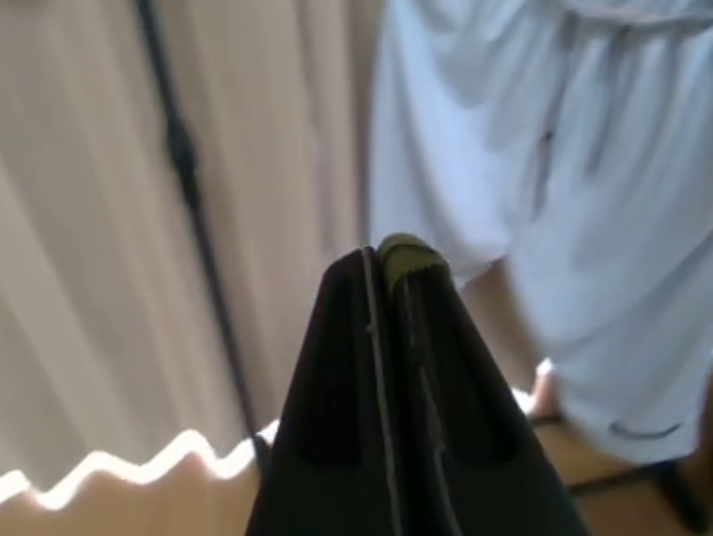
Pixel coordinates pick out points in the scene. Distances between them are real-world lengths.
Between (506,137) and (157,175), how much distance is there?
1.529 feet

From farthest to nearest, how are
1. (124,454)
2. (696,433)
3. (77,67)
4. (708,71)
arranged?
(124,454) > (696,433) > (77,67) > (708,71)

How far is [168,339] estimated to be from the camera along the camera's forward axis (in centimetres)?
113.8

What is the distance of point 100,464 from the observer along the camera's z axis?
1.322 m

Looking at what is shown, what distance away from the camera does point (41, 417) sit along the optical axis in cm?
117.4

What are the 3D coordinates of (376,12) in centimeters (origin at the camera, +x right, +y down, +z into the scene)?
(2.3, -31.8, 81.8)

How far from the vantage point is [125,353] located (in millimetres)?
1111

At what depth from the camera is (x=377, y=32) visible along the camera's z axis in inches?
32.78

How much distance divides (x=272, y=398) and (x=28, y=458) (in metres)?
0.495

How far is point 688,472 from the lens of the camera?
1.267 m

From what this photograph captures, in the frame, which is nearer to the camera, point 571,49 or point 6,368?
point 571,49

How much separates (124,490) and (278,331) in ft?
1.681

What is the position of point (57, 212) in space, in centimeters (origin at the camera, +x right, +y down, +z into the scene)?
(-41.8, -7.8, 88.9)

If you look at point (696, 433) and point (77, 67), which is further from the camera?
point (696, 433)

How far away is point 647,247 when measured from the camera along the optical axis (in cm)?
78.7

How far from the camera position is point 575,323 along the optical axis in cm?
90.8

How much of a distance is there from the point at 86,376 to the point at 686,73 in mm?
990

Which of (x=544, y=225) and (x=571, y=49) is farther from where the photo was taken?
(x=544, y=225)

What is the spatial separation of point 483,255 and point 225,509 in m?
0.771

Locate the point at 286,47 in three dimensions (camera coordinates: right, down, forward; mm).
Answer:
(-88, -272, 806)

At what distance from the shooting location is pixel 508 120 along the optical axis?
0.803m

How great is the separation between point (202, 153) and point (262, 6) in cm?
23.3

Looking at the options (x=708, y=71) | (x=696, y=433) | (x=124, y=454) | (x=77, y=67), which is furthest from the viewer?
(x=124, y=454)
